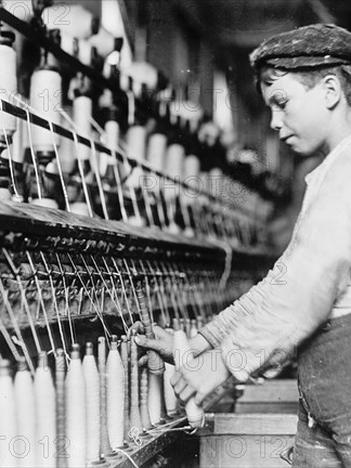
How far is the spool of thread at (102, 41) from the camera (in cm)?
393.8
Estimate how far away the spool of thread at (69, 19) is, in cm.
378.3
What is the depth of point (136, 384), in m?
2.396
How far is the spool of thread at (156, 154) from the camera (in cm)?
443.4
